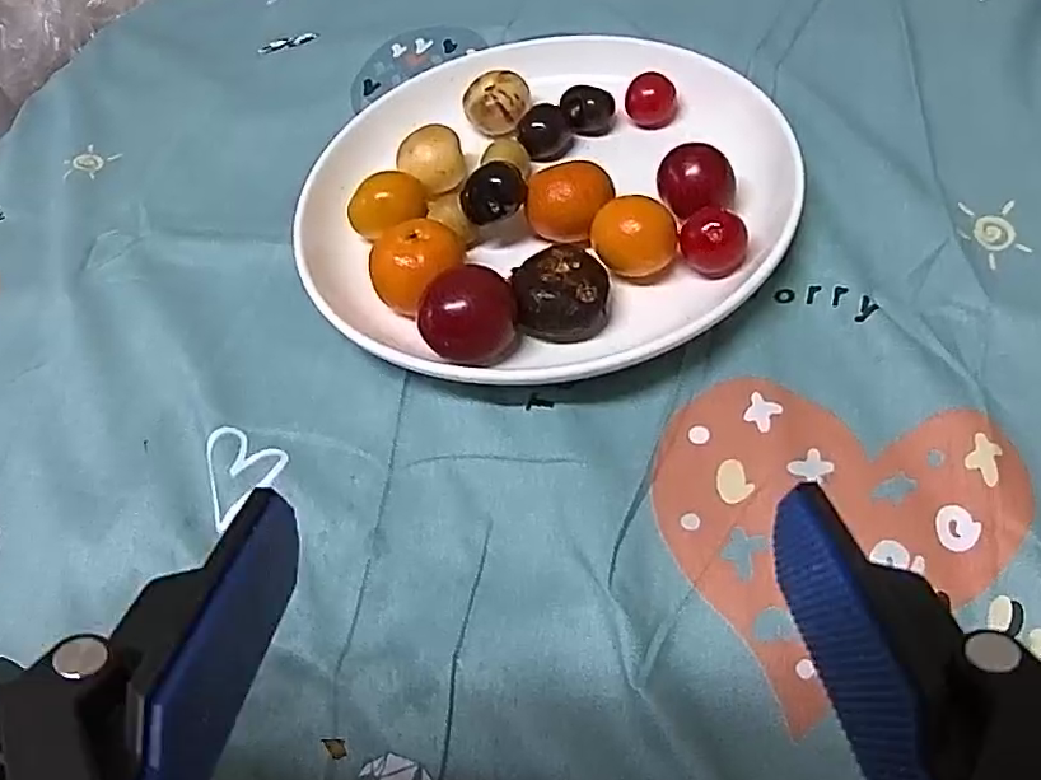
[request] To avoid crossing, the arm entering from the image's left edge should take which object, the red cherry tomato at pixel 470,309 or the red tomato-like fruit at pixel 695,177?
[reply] the red cherry tomato
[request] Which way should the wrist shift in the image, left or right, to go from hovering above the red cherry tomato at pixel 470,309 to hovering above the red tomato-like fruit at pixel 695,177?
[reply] right
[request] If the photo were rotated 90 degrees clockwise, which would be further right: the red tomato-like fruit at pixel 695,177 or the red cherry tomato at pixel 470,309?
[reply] the red tomato-like fruit
